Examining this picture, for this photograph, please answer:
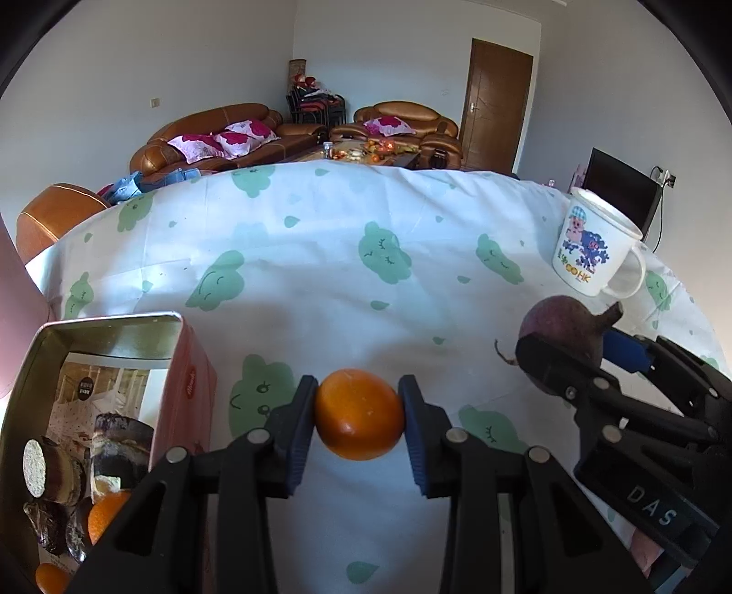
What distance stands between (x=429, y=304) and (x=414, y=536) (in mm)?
159

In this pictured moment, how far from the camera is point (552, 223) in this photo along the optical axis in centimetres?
28.7

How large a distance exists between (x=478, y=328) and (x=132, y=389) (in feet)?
0.80

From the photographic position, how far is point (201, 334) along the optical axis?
17.3 centimetres

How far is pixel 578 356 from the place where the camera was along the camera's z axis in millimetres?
86

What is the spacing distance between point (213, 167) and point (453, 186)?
6.192 feet

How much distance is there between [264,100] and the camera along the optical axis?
2.67 metres

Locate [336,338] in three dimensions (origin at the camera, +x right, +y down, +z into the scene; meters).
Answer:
(-0.014, 0.016, 0.179)

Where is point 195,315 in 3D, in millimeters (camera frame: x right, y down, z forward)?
(-122, 2, 184)

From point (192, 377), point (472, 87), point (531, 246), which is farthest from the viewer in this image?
point (472, 87)

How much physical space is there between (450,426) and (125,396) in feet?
0.61

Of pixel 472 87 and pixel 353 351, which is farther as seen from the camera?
pixel 472 87

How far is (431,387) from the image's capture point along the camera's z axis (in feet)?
0.51

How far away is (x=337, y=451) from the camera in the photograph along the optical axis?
9.6 cm

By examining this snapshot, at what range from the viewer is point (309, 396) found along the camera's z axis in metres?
0.10

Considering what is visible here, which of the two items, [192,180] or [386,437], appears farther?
[192,180]

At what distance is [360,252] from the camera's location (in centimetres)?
24.6

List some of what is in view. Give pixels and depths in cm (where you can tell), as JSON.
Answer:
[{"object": "open pink tin", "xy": [110, 327]}, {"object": "round orange", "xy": [358, 413], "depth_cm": 9.3}]
